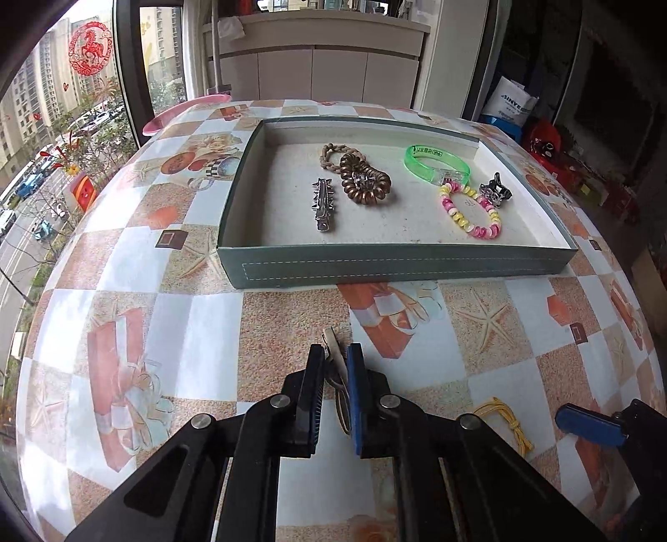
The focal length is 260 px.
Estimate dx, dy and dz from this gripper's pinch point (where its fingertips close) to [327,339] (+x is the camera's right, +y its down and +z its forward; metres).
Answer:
(-0.005, -0.006, 0.006)

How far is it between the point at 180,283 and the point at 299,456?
0.13 m

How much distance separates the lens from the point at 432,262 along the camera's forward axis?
14.7 centimetres

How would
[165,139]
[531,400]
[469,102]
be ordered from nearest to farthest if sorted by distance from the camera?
[531,400] → [165,139] → [469,102]

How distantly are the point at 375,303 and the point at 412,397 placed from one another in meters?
0.06

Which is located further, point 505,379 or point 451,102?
point 451,102

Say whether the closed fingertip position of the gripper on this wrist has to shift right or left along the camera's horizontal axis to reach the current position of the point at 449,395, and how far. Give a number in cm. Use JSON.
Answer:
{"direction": "right", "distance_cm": 6.2}

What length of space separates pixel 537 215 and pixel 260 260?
0.27 metres

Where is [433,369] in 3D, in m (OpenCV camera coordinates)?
(0.054, 0.047, 0.131)

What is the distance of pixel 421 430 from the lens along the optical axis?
0.210ft

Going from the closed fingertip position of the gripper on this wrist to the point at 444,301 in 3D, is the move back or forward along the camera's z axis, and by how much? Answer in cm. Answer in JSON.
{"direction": "forward", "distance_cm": 2.7}

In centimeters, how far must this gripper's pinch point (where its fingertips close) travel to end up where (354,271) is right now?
4.7

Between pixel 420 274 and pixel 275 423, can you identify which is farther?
pixel 420 274

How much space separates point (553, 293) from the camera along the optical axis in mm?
170

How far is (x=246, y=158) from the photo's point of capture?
18.8 cm

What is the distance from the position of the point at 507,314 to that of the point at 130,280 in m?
0.27

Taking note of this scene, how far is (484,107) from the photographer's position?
3.601 ft

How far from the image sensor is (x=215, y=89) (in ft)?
3.06

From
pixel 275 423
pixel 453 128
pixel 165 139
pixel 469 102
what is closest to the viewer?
pixel 275 423

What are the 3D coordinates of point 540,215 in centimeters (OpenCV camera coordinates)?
(21.4, -7.3, 20.0)

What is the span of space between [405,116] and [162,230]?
1.380 ft

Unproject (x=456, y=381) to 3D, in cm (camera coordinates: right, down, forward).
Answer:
(6.8, 5.4, 12.6)

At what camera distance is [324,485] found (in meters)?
0.09

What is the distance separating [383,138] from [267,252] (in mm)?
237

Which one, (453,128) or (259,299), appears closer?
(259,299)

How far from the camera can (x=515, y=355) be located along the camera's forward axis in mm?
136

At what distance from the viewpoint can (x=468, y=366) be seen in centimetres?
13.2
